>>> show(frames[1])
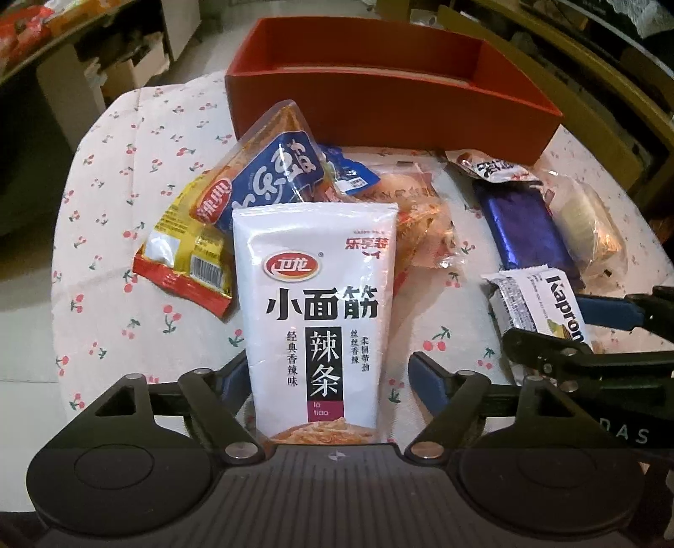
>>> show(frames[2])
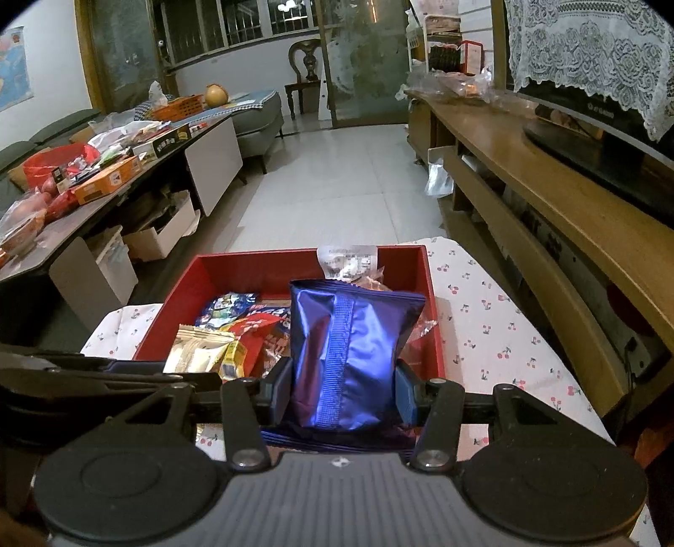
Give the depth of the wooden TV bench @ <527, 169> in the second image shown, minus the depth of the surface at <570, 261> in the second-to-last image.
7.5 inches.
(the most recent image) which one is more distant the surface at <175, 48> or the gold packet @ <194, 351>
The surface at <175, 48>.
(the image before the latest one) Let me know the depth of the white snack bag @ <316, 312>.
4.9 inches.
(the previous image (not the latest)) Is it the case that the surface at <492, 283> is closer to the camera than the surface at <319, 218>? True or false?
False.
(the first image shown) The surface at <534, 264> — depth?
7.4 inches.
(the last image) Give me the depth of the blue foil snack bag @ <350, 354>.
5.4 inches.
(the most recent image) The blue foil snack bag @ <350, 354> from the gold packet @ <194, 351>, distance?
4.6 inches.
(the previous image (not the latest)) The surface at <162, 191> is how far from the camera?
8.3 inches.
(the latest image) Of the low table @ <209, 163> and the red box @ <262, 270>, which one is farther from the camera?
The low table.
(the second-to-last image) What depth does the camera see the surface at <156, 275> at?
6.7 inches.
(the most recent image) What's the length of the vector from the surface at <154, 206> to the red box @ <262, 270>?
29.3 inches.
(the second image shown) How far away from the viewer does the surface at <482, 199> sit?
20.9 inches.
